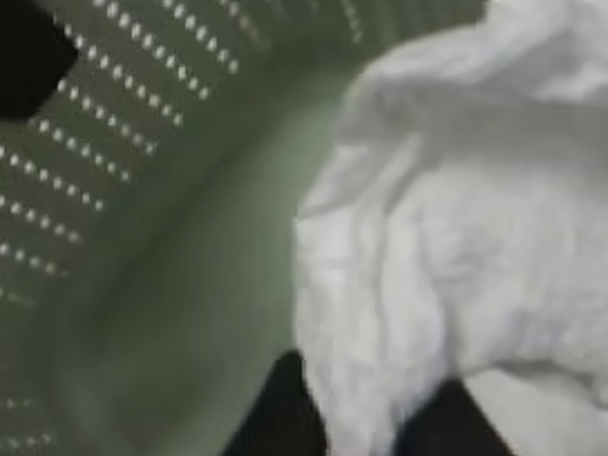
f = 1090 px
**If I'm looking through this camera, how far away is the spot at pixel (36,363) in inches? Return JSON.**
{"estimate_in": 12.0}

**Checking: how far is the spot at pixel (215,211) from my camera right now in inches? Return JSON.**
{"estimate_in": 12.7}

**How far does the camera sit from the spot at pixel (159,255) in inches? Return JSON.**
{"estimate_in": 12.6}

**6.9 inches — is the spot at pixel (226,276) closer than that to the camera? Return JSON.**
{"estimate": false}

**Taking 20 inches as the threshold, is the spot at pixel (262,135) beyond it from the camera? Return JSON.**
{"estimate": false}

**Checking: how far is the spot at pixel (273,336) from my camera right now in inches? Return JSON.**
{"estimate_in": 12.2}

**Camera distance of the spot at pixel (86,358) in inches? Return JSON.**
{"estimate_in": 12.3}

